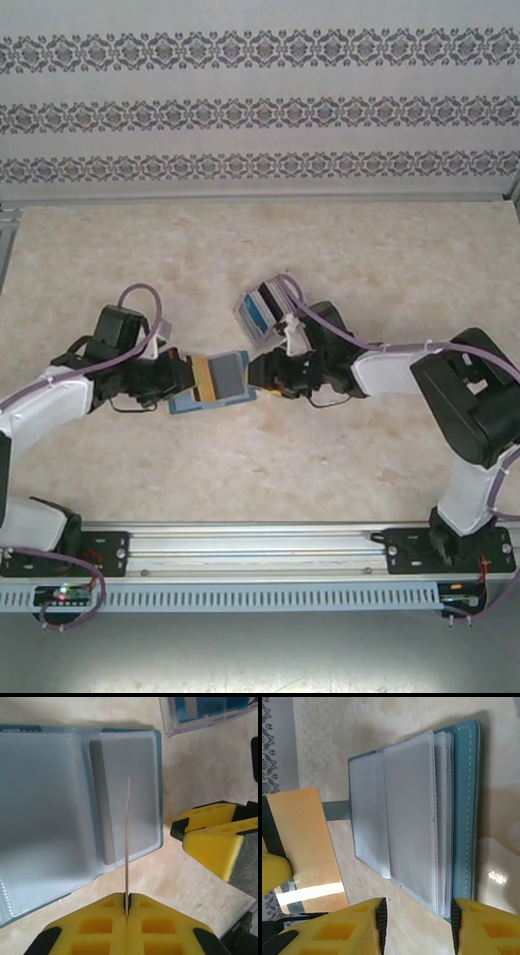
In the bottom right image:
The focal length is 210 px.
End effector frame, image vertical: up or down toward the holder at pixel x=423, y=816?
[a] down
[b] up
[b] up
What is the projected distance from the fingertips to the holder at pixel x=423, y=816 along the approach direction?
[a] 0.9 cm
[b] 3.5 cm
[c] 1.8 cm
[b] 3.5 cm
